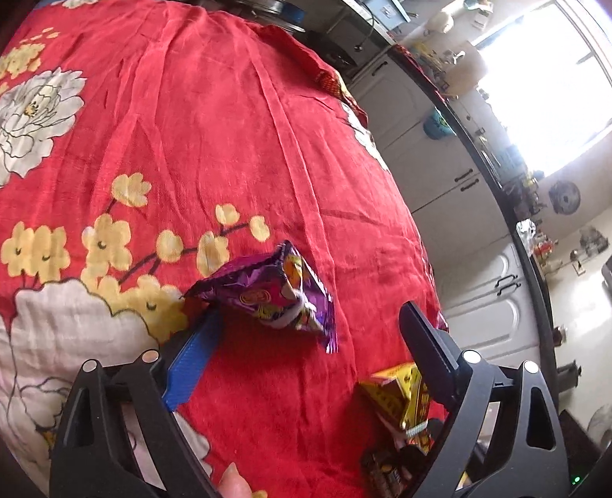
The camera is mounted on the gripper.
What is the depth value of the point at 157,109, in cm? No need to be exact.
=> 12 cm
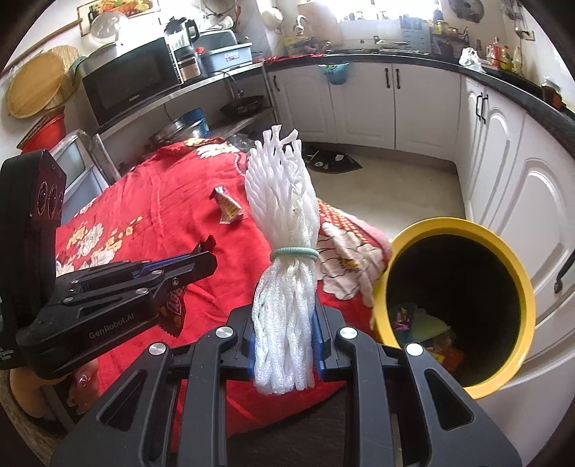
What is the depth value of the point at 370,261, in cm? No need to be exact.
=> 22 cm
